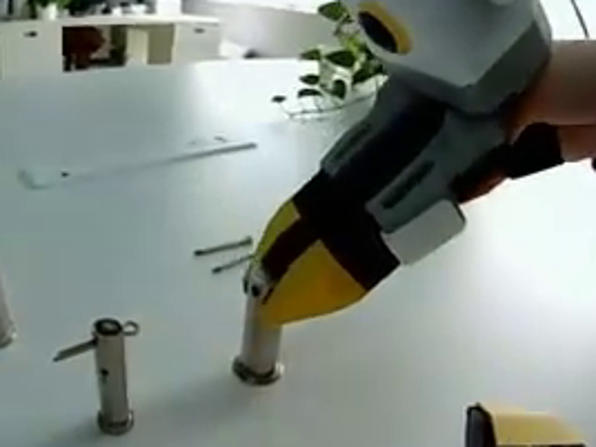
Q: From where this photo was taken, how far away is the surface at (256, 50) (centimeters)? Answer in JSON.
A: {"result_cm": 369.9}
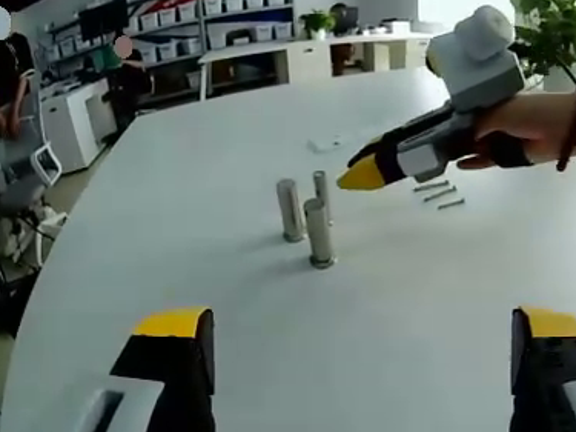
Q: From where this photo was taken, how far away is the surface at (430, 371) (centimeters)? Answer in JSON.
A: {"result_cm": 19.2}
